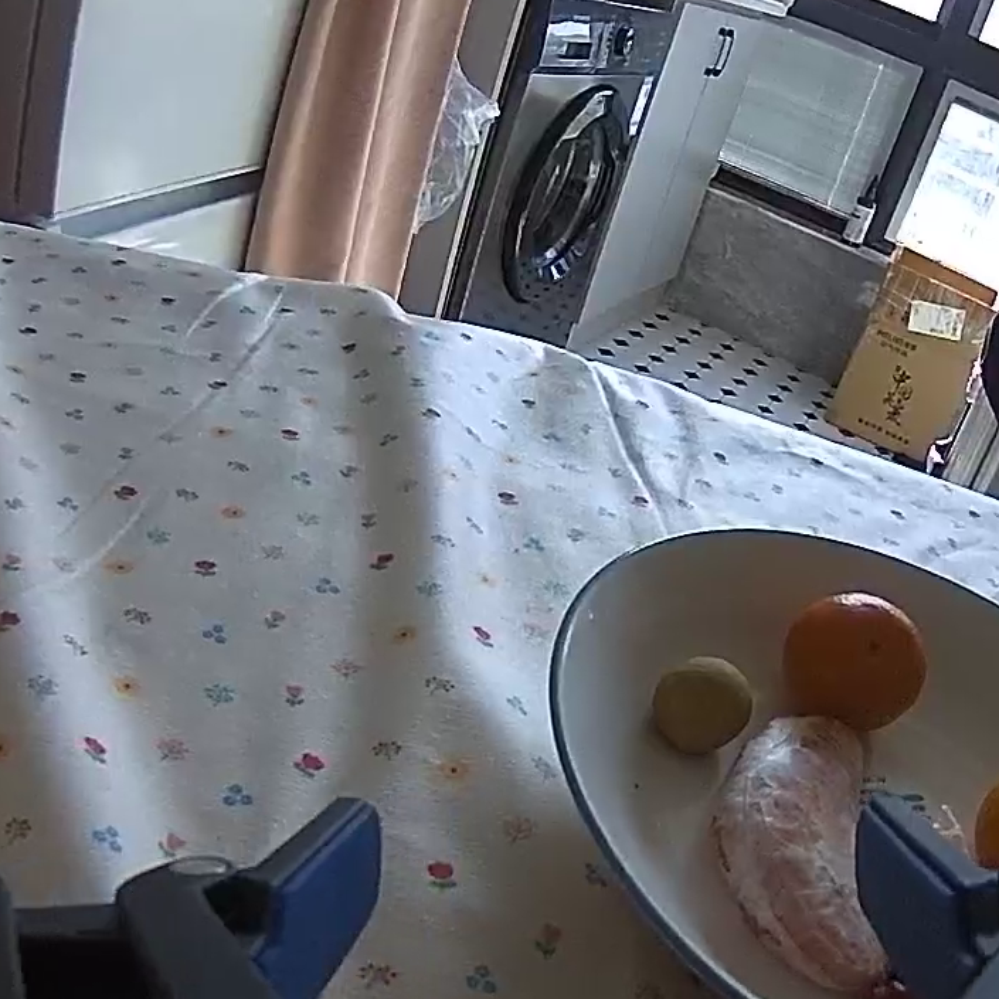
Turning the picture 90 degrees clockwise into portrait, which half would hold the small orange fruit at [849, 648], the top or bottom?
Answer:
bottom
A person stands in front of the camera, facing it. Which of their hands, right or left, is farther from the small orange fruit at [849, 648]?
Answer:
right
